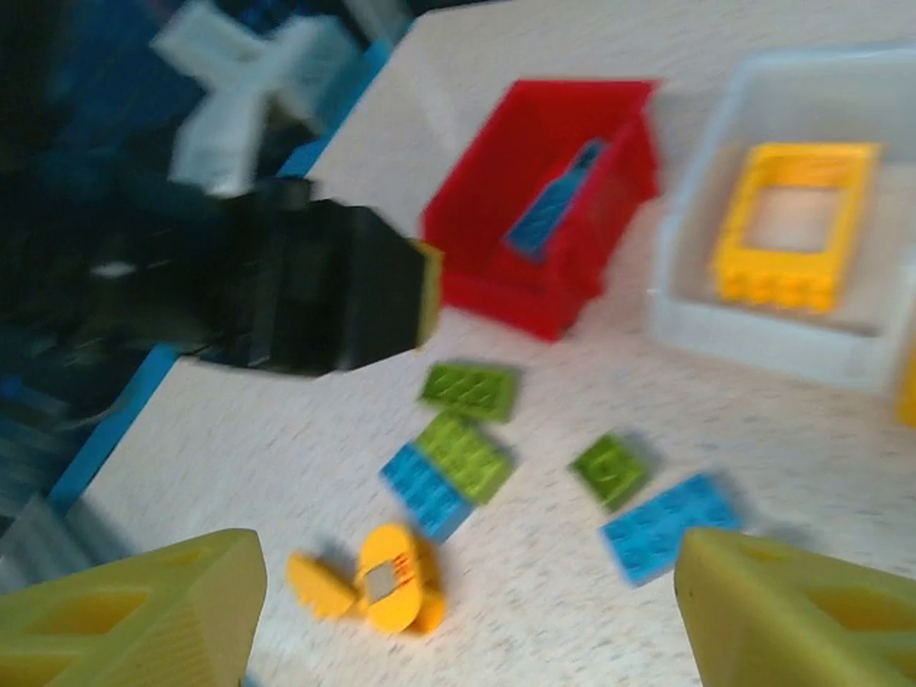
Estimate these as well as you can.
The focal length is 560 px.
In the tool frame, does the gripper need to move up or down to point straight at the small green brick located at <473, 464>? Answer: down
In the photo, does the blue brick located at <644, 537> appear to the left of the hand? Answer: No.
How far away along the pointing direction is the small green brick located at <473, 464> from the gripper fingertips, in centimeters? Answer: 21.7
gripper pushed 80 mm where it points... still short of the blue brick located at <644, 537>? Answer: Yes.
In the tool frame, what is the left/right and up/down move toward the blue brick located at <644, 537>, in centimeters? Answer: right by 9.3, then down by 14.2
